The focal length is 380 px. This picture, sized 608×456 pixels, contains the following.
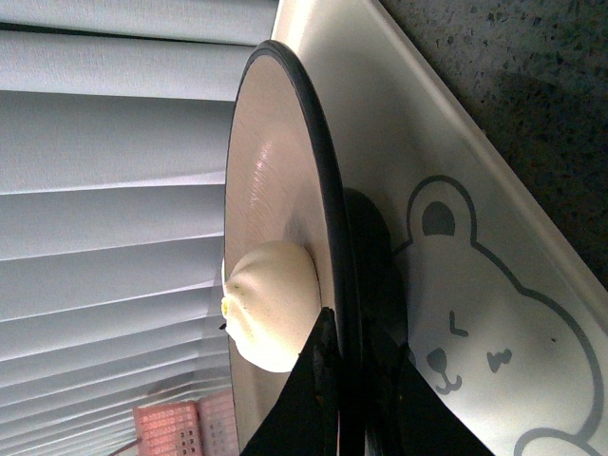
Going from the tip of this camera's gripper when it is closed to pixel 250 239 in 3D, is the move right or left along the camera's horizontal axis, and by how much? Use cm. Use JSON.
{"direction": "left", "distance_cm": 4.3}

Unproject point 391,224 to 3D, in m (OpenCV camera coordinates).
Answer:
(0.035, -0.003, 0.150)

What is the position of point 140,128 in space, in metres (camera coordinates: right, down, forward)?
(-0.151, -0.096, 0.347)

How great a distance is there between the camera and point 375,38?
14.6 centimetres

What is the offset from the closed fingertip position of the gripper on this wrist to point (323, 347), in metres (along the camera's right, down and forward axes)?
(-0.004, 0.002, -0.021)

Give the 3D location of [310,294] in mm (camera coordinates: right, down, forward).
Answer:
(2, 25, 153)

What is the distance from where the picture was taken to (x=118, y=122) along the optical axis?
33.9 cm

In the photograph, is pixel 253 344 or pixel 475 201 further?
pixel 253 344

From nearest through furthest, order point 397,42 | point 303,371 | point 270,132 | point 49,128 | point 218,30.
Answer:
point 303,371
point 397,42
point 270,132
point 218,30
point 49,128

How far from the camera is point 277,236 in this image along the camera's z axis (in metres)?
0.216

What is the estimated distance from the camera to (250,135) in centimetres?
20.2

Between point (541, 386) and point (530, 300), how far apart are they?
0.86 inches

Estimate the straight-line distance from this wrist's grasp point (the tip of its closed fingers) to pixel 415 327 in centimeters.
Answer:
5.7

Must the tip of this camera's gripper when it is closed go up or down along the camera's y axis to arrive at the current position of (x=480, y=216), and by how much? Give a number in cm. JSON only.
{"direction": "up", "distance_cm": 2.7}

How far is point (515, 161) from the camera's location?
0.102m

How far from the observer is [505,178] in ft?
0.332

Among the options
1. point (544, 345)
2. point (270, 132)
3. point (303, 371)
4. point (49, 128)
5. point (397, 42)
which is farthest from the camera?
point (49, 128)

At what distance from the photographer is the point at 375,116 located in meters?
0.152

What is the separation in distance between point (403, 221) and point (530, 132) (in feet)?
0.183

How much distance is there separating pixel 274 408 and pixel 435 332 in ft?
0.284

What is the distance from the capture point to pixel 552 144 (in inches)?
3.62

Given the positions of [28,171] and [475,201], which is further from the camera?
[28,171]

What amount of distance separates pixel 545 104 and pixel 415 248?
0.205ft

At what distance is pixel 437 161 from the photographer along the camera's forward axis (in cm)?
12.4

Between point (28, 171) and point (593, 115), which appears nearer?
point (593, 115)

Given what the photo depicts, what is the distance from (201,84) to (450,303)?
26.3cm

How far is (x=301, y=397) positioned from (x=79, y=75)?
0.297 m
